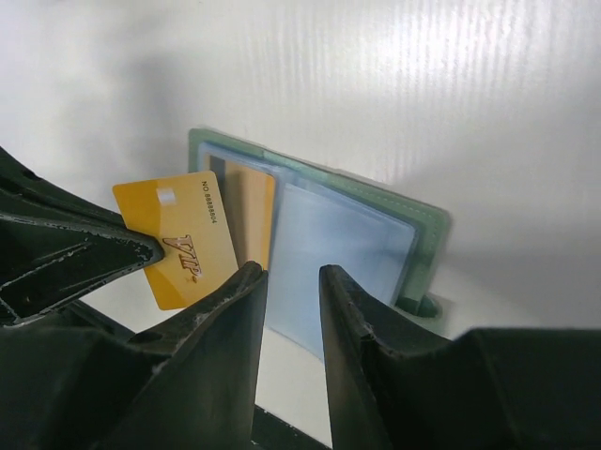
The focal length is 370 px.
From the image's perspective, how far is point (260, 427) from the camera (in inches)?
11.21

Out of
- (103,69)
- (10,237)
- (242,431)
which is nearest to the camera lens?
(242,431)

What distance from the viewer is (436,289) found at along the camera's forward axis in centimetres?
16.6

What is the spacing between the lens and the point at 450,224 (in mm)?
154

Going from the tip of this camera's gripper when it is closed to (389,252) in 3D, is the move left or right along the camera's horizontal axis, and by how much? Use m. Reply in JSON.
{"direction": "right", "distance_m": 0.043}

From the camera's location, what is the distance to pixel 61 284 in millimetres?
193

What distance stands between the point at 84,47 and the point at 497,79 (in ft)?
0.930

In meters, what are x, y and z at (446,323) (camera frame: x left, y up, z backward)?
(-0.068, -0.046, -0.168)

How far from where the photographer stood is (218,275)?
21.5 centimetres

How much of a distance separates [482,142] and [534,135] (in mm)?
17

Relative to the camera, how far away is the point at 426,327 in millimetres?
170

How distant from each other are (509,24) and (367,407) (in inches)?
5.26

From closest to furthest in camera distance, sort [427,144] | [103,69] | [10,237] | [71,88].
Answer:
[427,144]
[10,237]
[103,69]
[71,88]

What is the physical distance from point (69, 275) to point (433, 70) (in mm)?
201

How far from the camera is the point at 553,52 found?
120mm

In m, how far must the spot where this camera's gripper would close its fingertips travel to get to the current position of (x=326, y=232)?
0.042

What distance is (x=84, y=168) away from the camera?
1.067 feet

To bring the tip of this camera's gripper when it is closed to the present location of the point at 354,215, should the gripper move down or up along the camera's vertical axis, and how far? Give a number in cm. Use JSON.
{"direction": "up", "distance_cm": 2.3}

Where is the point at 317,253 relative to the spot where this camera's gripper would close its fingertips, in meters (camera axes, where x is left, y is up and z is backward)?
(-0.012, 0.003, -0.043)

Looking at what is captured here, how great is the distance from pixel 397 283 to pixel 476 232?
4.1cm

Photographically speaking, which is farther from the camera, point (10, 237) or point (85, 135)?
point (85, 135)

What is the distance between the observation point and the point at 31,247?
181 mm

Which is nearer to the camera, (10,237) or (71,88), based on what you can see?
(10,237)

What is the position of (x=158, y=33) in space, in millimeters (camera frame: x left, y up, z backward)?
(87, 117, -222)

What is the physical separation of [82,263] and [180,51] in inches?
5.27

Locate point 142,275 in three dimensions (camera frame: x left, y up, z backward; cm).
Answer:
(14.1, -4.6, -32.5)

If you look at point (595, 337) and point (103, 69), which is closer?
point (595, 337)
